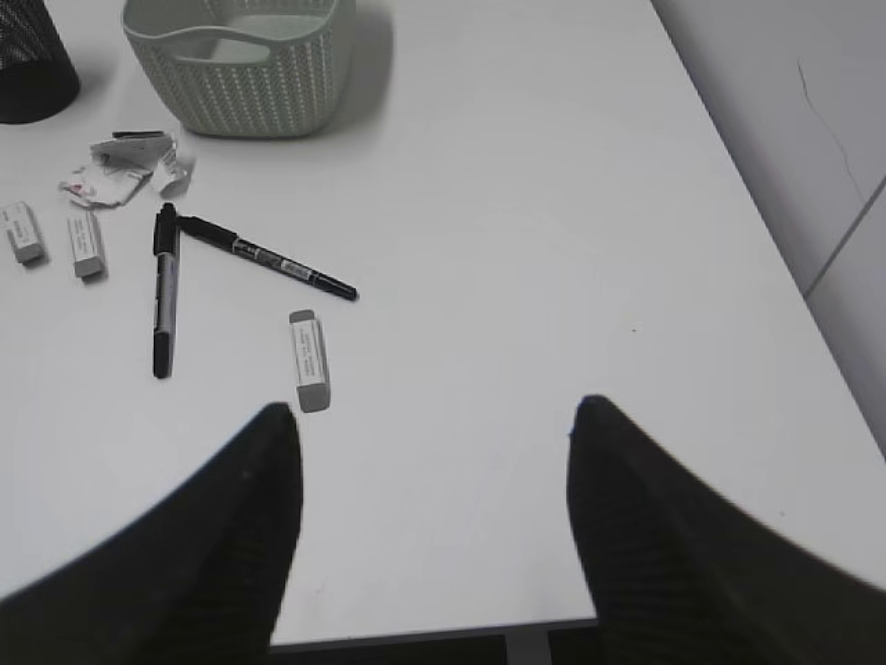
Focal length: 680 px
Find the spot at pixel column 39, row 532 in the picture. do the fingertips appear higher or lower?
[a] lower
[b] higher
b
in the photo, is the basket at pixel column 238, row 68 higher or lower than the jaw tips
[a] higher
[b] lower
a
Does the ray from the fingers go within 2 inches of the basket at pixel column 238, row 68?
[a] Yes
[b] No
b
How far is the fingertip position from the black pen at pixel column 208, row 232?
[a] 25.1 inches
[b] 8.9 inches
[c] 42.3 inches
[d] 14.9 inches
d
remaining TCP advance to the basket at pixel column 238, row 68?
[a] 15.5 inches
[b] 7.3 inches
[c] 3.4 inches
a
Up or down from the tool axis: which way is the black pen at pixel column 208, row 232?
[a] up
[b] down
b
